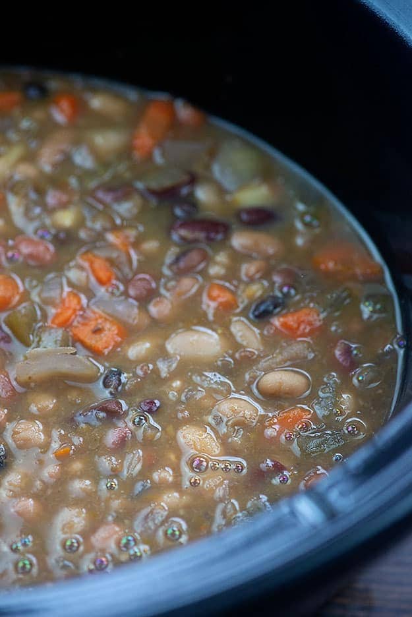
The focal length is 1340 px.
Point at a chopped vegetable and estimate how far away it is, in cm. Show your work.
Pixel: (55, 366)
Edge pixels: (16, 367), (97, 366)
Apparent span = √((97 − 16)² + (367 − 366)²) = 81 px
Physical span ≈ 2.3 cm
Depth = focal length × physical span / apparent span = 1340 × 2.3 / 81 = 38.0 cm
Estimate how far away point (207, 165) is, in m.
0.445
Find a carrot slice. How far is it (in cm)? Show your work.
Pixel: (347, 262)
Edge pixels: (315, 255), (382, 271)
Apparent span = √((382 − 315)² + (271 − 255)²) = 69 px
Physical span ≈ 2.1 cm
Depth = focal length × physical span / apparent span = 1340 × 2.1 / 69 = 40.8 cm
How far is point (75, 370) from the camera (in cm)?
38.3
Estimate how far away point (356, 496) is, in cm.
30.5
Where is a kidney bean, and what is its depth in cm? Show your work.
Pixel: (199, 231)
Edge pixels: (171, 231), (228, 229)
Apparent span = √((228 − 171)² + (231 − 229)²) = 57 px
Physical span ≈ 1.8 cm
Depth = focal length × physical span / apparent span = 1340 × 1.8 / 57 = 42.3 cm
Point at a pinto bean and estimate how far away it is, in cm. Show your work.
Pixel: (195, 344)
Edge pixels: (166, 343), (221, 345)
Apparent span = √((221 − 166)² + (345 − 343)²) = 55 px
Physical span ≈ 1.6 cm
Depth = focal length × physical span / apparent span = 1340 × 1.6 / 55 = 39.0 cm
